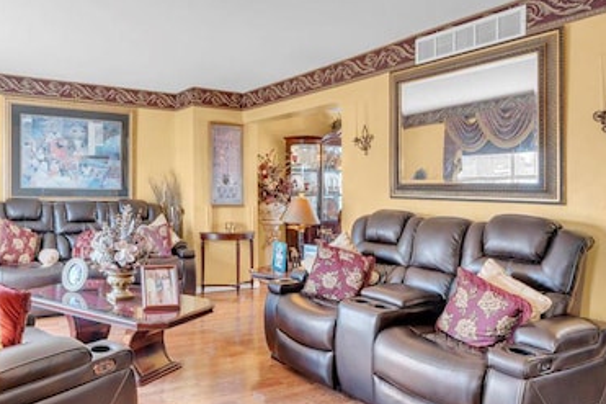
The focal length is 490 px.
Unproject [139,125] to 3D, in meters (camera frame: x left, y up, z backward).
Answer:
(2.08, 0.98, -5.95)

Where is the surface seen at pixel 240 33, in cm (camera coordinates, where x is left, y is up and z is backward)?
(51, 134, -382)

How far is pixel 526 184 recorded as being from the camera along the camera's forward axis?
3460 mm

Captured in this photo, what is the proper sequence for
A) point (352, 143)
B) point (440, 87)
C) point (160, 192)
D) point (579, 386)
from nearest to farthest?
point (579, 386) < point (440, 87) < point (352, 143) < point (160, 192)

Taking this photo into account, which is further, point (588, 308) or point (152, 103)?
point (152, 103)

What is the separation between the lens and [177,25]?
11.7ft

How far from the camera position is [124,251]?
322 cm

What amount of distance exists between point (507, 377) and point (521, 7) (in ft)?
7.69

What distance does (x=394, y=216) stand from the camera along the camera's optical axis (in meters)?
3.98

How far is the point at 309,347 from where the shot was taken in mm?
3399

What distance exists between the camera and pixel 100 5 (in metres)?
3.08

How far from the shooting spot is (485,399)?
2429 millimetres

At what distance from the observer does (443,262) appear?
137 inches

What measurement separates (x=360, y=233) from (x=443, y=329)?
4.26 ft

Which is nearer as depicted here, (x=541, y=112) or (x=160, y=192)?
(x=541, y=112)

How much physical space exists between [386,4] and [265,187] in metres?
3.78

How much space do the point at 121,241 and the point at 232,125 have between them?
3226 mm

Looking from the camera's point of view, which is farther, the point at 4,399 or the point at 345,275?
the point at 345,275

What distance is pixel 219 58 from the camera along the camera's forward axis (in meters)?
4.52

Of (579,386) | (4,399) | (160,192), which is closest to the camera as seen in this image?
(4,399)

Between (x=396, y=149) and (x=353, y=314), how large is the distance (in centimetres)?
170

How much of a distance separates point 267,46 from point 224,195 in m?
2.46

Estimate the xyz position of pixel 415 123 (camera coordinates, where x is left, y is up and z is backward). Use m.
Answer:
(-0.88, 0.64, -4.14)
